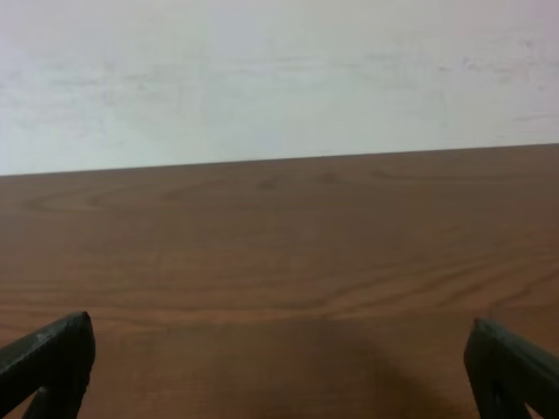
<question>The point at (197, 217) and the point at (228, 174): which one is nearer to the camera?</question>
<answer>point at (197, 217)</answer>
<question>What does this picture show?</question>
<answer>It shows a bare brown wood-grain surface in front of a pale background, with two black gripper fingertips at the lower corners.</answer>
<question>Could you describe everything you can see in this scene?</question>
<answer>A brown surface with a wood grain pattern fills most of the view, with a pale, whitish wall-like area behind it. Two black gripper fingers reach in from the lower left and lower right corners. Nothing is sitting on the part of the surface in view.</answer>
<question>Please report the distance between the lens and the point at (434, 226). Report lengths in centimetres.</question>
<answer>43.7</answer>
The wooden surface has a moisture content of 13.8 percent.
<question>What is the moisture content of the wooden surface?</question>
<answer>13.8 percent</answer>
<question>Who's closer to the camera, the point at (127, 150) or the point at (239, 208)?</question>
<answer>point at (239, 208)</answer>
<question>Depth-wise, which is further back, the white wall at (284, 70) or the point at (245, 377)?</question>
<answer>white wall at (284, 70)</answer>
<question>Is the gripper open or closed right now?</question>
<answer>It is open.</answer>
